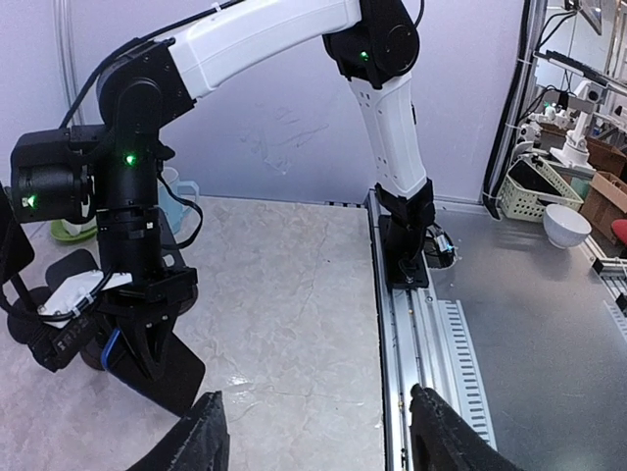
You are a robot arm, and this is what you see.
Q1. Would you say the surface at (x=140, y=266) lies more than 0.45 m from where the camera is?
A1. No

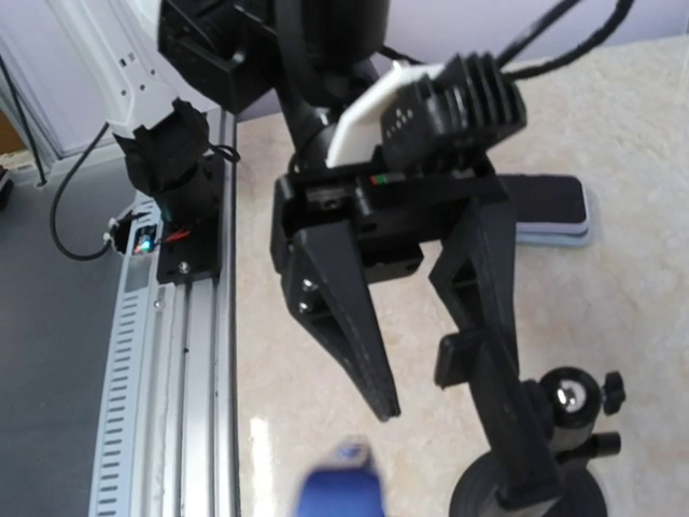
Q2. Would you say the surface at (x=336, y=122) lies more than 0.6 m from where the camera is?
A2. No

